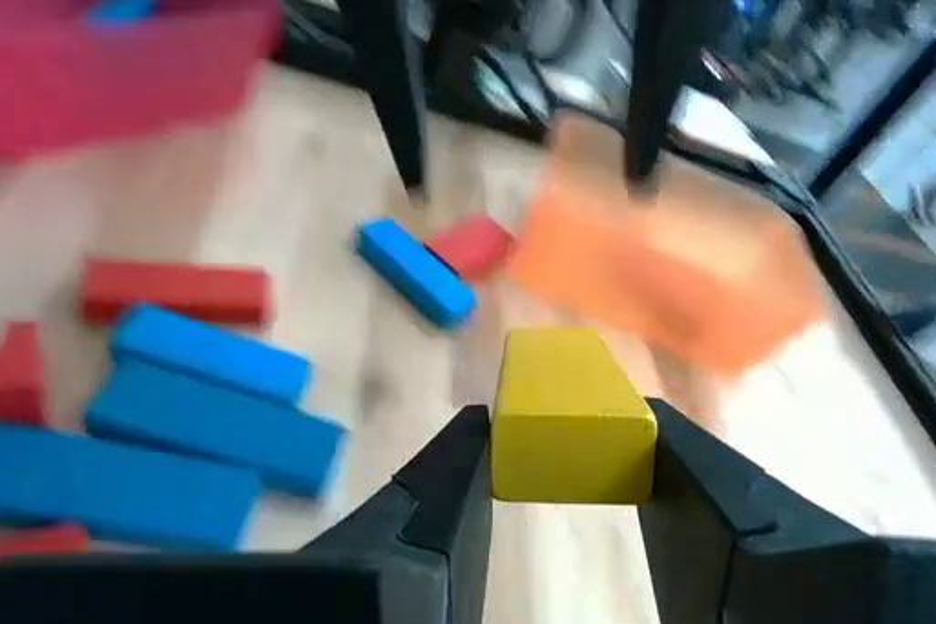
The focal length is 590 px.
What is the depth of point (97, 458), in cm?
19.9
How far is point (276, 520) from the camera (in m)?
0.221
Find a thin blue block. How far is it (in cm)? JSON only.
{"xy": [159, 409], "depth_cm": 21.9}
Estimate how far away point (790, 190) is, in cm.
59.1
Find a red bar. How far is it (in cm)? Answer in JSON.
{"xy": [212, 292], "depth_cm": 26.2}
